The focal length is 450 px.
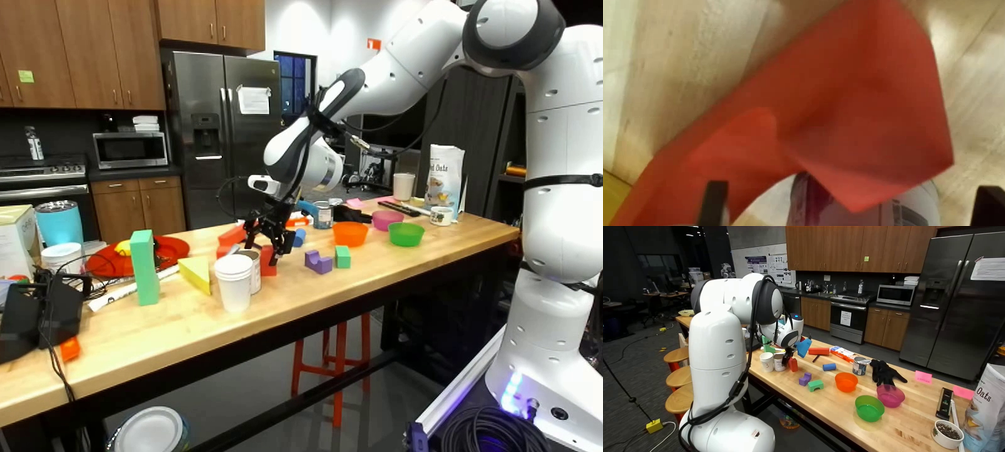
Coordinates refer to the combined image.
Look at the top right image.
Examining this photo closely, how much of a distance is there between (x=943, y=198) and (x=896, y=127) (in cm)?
12.3

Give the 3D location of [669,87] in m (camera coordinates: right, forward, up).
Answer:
(-0.065, 0.212, 0.012)

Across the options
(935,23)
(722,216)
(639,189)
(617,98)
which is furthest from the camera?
(617,98)

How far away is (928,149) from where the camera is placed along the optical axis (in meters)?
0.118

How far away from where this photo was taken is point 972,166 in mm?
211

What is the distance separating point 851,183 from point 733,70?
97mm

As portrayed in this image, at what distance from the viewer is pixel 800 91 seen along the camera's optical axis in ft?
0.466

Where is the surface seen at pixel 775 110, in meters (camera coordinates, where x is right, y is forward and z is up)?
(-0.009, 0.145, 0.001)

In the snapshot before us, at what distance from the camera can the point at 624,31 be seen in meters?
0.200

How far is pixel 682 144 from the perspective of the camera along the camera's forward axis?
7.99 inches

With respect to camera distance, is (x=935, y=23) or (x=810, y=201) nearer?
(x=935, y=23)

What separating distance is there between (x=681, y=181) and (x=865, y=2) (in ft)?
0.326

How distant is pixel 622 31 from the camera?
7.86 inches

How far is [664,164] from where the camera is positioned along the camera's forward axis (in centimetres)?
20.0

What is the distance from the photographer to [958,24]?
177 millimetres

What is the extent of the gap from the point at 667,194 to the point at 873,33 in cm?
10.4

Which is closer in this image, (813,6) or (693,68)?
(813,6)
